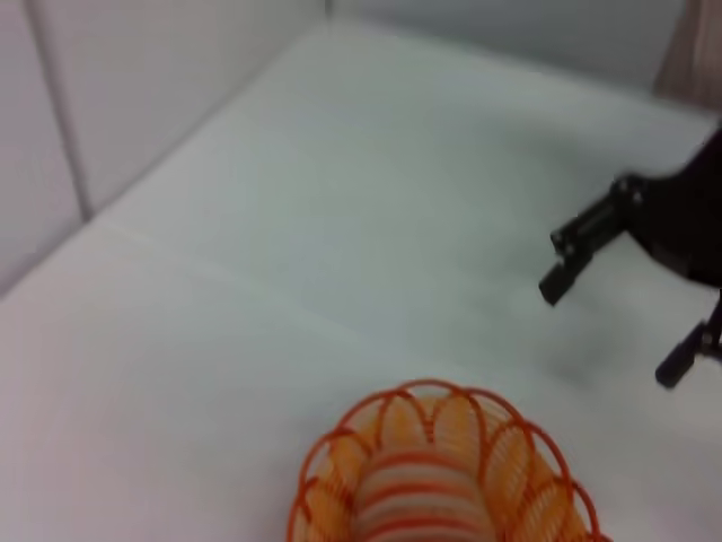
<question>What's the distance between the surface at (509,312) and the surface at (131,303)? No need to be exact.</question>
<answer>A string stretched from the surface at (509,312) to the surface at (131,303) would measure 0.24 m.</answer>
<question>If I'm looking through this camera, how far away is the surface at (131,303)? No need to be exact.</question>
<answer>In this image, the depth of the surface at (131,303) is roughly 0.42 m.</answer>
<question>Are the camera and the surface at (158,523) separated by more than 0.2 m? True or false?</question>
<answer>true</answer>
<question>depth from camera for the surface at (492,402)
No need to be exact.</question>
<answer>From the viewpoint of this photo, the surface at (492,402) is 0.38 m away.</answer>
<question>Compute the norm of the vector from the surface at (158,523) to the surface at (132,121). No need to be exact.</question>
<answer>The surface at (132,121) lies at a distance from the surface at (158,523) of about 0.28 m.</answer>
